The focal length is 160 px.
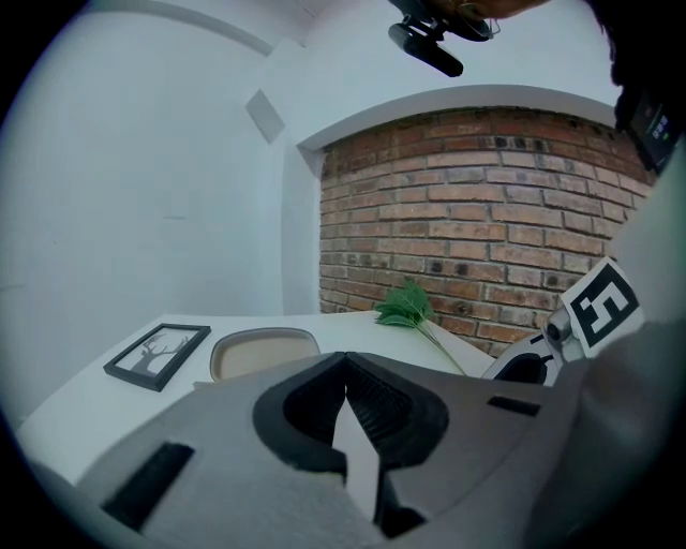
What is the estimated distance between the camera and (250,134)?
0.546 meters

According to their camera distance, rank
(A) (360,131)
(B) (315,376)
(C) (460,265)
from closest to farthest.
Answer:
(B) (315,376) → (C) (460,265) → (A) (360,131)

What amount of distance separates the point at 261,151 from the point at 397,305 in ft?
2.834

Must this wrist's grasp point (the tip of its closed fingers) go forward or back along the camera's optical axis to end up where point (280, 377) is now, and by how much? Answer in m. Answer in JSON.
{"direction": "back", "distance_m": 0.039}

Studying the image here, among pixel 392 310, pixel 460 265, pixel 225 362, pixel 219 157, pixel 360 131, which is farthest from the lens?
pixel 360 131

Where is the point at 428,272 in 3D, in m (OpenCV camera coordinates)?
(0.276, -0.002, 0.488)

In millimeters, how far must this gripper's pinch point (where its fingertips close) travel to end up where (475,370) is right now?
264

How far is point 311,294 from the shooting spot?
0.778m

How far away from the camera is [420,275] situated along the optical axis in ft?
1.653

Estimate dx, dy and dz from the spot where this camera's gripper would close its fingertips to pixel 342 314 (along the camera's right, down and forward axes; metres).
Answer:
(-0.009, 0.069, 0.359)

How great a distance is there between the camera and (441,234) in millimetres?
452

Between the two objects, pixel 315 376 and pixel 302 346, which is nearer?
pixel 315 376

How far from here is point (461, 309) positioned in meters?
0.431

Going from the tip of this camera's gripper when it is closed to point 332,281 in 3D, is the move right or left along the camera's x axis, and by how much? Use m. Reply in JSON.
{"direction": "left", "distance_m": 0.054}

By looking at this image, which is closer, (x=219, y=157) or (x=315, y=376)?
(x=315, y=376)

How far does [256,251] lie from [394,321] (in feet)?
2.094

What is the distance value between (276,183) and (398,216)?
0.515m

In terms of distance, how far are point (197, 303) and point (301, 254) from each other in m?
0.476

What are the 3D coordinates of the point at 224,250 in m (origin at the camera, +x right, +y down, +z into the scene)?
(-0.480, -0.094, 0.567)

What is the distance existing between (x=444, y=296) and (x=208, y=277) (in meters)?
0.850

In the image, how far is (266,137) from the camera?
60.5 centimetres

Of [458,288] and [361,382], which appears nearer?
[361,382]

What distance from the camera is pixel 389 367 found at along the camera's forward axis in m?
0.084

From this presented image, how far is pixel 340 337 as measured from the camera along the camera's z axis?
0.348 m

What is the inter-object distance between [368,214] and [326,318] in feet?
1.352

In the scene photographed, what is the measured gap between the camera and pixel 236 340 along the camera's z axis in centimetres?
22.4

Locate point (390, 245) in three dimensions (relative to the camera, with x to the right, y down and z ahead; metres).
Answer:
(0.170, -0.101, 0.557)
